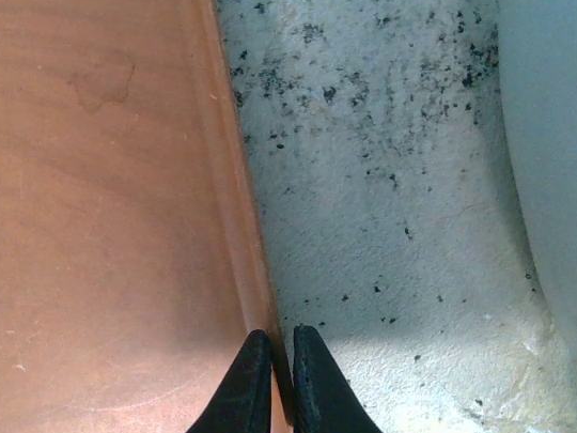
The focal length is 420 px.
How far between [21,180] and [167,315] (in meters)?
0.05

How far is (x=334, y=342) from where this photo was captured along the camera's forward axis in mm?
104

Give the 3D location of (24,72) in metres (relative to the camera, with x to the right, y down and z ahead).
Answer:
(-0.061, -0.033, 0.093)

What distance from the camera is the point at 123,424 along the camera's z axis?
0.10 metres

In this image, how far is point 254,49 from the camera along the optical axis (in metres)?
0.10

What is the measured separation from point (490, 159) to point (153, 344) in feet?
0.30

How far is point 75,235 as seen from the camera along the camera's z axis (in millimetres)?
98

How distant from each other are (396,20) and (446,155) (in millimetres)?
32

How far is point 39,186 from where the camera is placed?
0.10 m

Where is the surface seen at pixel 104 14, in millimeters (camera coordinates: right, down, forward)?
(-41, -45, 90)

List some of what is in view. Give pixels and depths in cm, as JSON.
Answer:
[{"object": "speckled table", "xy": [384, 167], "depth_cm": 9.7}, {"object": "tray", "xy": [74, 220], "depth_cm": 9.7}]

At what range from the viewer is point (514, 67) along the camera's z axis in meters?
0.08

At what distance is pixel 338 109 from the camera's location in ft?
0.32

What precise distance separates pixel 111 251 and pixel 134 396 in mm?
37

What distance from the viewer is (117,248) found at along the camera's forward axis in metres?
0.10
